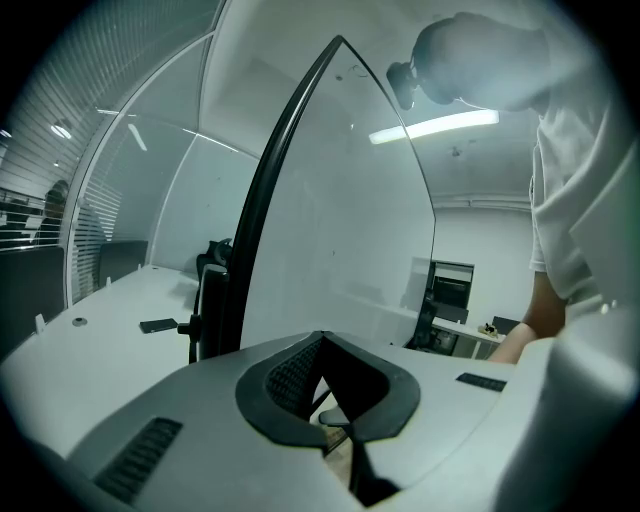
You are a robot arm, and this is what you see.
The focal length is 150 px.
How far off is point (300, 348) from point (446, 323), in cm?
308.9
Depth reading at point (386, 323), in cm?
39.4
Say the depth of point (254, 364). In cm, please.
6.2
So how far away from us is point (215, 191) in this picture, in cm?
142.5
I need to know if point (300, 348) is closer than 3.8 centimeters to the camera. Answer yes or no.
No
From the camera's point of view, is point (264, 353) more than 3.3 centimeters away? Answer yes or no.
Yes
